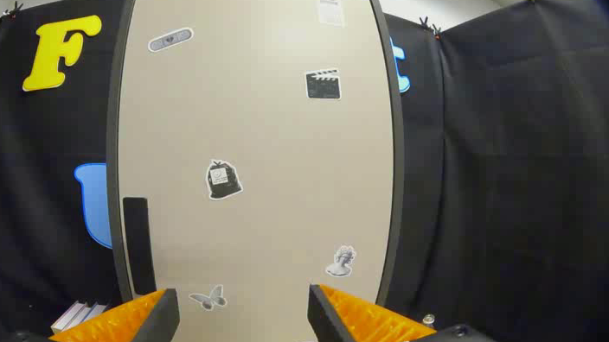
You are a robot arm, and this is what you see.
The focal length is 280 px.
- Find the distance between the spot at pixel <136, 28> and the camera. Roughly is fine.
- 28 cm
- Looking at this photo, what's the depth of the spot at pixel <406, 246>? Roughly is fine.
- 101 cm
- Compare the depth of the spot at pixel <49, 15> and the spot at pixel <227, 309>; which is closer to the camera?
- the spot at pixel <227, 309>
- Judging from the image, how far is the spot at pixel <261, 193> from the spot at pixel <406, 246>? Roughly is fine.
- 88 cm
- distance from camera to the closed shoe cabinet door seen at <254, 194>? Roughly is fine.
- 32 cm
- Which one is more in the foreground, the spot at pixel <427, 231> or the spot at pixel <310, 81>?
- the spot at pixel <310, 81>
